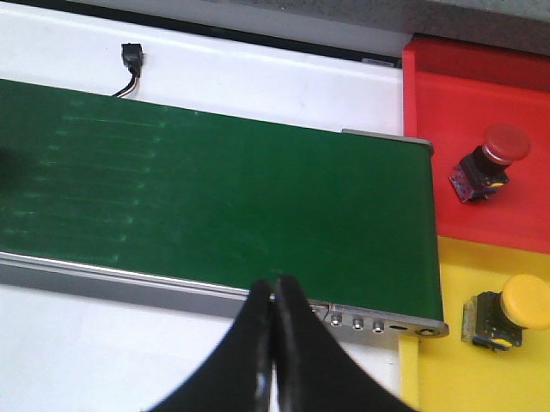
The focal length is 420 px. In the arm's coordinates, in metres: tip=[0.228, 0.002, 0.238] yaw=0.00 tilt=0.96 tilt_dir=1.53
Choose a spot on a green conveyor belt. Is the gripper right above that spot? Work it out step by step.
Green conveyor belt: pixel (113, 182)
Going straight down, the gripper lands at: (267, 405)
Gap right in the picture ≈ -0.114 m
Gap up in the picture ≈ 0.147 m
Picture right, in the arm's axes = (cos(yaw), sin(yaw)) = (cos(0.00), sin(0.00)) = (1.000, 0.000)
Picture up, in the arm's axes = (-sin(yaw), cos(yaw)) = (0.000, 1.000)
Move = gap right × picture right + gap up × picture up = -0.114 × (1.000, 0.000) + 0.147 × (0.000, 1.000) = (-0.114, 0.147) m
Goal = tip + move = (0.228, 0.002) + (-0.114, 0.147) = (0.114, 0.149) m
Length of the move = √((-0.114)² + 0.147²) = 0.186 m
Lined up (within 0.02 m)? 0.186 ≥ 0.02, so no
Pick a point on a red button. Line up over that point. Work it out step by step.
Red button: pixel (507, 142)
Going straight down, the gripper lands at: (267, 405)
Gap right in the picture ≈ 0.201 m
Gap up in the picture ≈ 0.197 m
Picture right, in the arm's axes = (cos(yaw), sin(yaw)) = (cos(0.00), sin(0.00)) = (1.000, 0.000)
Picture up, in the arm's axes = (-sin(yaw), cos(yaw)) = (0.000, 1.000)
Move = gap right × picture right + gap up × picture up = 0.201 × (1.000, 0.000) + 0.197 × (0.000, 1.000) = (0.201, 0.197) m
Goal = tip + move = (0.228, 0.002) + (0.201, 0.197) = (0.429, 0.199) m
Length of the move = √(0.201² + 0.197²) = 0.281 m
Lined up already (within 0.02 m)? 0.281 ≥ 0.02, so no
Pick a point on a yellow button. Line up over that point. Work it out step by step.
Yellow button: pixel (526, 293)
Going straight down, the gripper lands at: (267, 405)
Gap right in the picture ≈ 0.175 m
Gap up in the picture ≈ 0.067 m
Picture right, in the arm's axes = (cos(yaw), sin(yaw)) = (cos(0.00), sin(0.00)) = (1.000, 0.000)
Picture up, in the arm's axes = (-sin(yaw), cos(yaw)) = (0.000, 1.000)
Move = gap right × picture right + gap up × picture up = 0.175 × (1.000, 0.000) + 0.067 × (0.000, 1.000) = (0.175, 0.067) m
Goal = tip + move = (0.228, 0.002) + (0.175, 0.067) = (0.403, 0.069) m
Length of the move = √(0.175² + 0.067²) = 0.187 m
Lined up already (within 0.02 m)? 0.187 ≥ 0.02, so no
